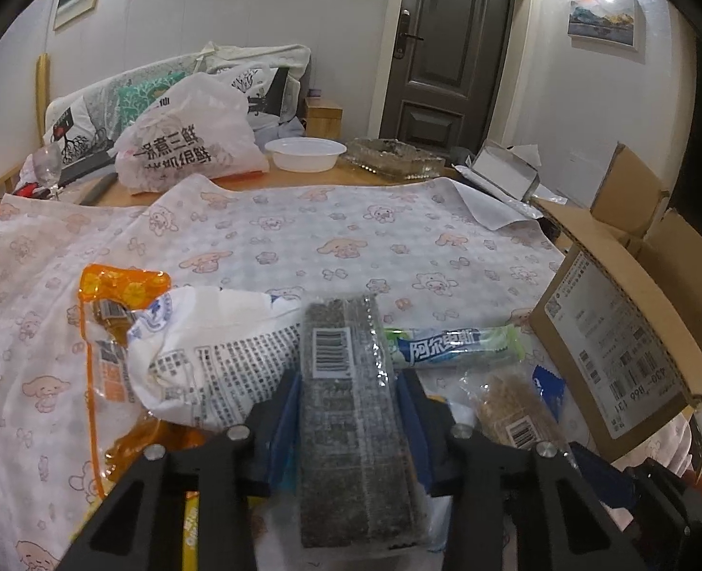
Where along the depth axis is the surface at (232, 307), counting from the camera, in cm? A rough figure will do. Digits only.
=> 14
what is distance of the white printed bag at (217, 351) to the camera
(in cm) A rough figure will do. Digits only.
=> 12
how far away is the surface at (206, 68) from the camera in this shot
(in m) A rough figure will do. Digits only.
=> 1.07
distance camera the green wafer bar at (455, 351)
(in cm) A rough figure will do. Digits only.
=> 19
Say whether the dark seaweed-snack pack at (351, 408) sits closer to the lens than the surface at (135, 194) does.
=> yes
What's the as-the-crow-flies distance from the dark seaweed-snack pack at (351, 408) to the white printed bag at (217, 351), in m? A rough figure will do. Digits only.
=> 0.07
